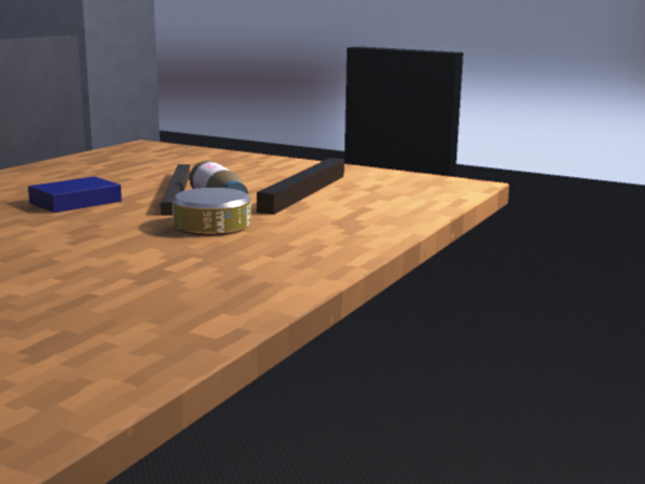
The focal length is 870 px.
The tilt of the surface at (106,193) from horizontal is 90°.
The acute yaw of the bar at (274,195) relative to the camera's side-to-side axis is 68°.
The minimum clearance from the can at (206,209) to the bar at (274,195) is 3.4 cm.
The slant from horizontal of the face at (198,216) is 90°.
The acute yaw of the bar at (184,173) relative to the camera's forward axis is 4°.
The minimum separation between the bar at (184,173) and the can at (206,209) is 2.3 cm.
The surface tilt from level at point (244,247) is 0°.
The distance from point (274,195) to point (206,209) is 11.7 cm.
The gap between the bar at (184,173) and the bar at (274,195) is 9.3 cm.
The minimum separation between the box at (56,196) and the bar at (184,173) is 5.4 cm.
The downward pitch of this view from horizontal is 16°.
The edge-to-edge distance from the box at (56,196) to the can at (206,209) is 11.9 cm.
